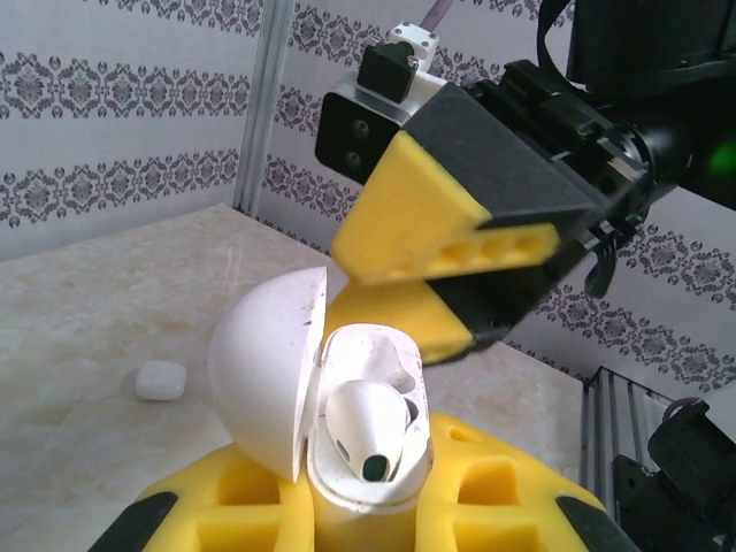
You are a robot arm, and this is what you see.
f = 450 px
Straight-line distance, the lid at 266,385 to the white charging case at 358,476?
0.7 inches.
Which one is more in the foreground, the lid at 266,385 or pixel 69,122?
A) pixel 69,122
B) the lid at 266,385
B) the lid at 266,385
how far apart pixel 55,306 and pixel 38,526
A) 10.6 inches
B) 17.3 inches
A) 10.6 inches
